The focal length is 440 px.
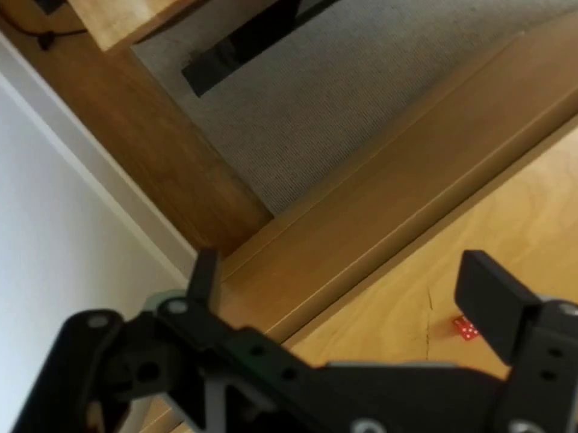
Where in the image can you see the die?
[466, 328]

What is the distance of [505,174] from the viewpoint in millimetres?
405

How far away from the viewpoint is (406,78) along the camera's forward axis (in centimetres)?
115.1

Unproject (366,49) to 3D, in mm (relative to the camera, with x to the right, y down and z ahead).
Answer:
(192, -420, 1127)

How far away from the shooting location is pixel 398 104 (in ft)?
3.840

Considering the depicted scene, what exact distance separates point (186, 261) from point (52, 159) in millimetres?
424

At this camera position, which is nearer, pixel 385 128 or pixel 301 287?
pixel 301 287

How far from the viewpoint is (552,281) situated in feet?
1.351

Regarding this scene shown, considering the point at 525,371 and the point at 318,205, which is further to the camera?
the point at 318,205

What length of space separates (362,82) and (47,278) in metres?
0.871

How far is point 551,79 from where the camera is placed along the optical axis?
49.5 centimetres

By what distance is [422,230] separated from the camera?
0.442 metres

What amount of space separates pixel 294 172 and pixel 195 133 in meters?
0.289

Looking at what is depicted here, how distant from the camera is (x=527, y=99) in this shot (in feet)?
1.636

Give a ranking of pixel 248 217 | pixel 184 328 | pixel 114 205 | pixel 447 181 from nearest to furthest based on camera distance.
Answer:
pixel 184 328, pixel 447 181, pixel 114 205, pixel 248 217

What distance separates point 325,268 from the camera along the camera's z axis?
0.503m

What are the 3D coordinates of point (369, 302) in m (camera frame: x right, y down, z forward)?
(0.073, 0.079, 0.411)

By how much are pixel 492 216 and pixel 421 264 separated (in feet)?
0.237
